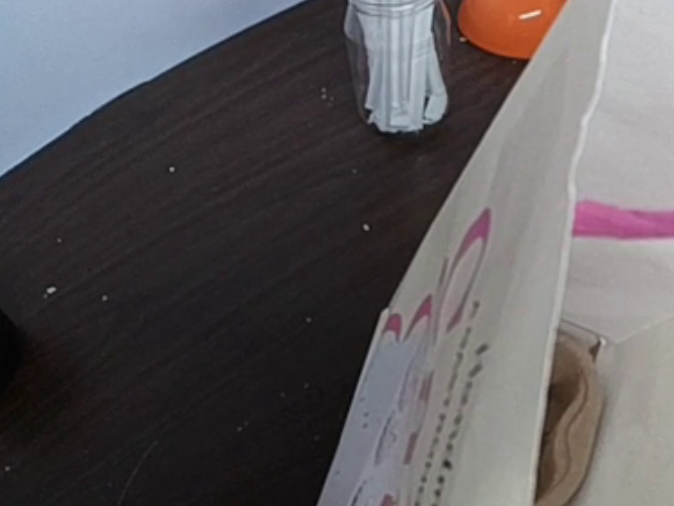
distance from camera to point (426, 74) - 425 millimetres.
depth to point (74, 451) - 368 millimetres.
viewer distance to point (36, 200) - 506 millimetres.
